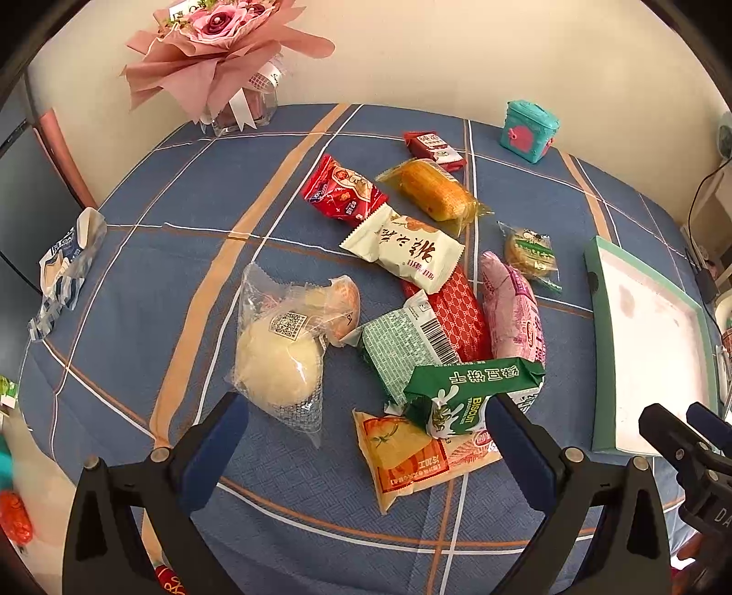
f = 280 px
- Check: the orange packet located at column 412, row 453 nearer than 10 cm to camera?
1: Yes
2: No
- 2
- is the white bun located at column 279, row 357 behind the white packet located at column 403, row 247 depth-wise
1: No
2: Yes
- 1
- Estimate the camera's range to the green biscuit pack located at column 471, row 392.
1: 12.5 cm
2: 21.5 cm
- 1
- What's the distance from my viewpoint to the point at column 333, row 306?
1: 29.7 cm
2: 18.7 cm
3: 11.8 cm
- 2
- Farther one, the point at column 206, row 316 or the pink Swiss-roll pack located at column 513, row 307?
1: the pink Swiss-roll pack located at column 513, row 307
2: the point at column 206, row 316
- 2
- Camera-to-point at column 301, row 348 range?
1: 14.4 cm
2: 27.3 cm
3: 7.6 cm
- 1
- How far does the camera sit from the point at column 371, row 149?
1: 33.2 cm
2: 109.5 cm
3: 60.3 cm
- 1
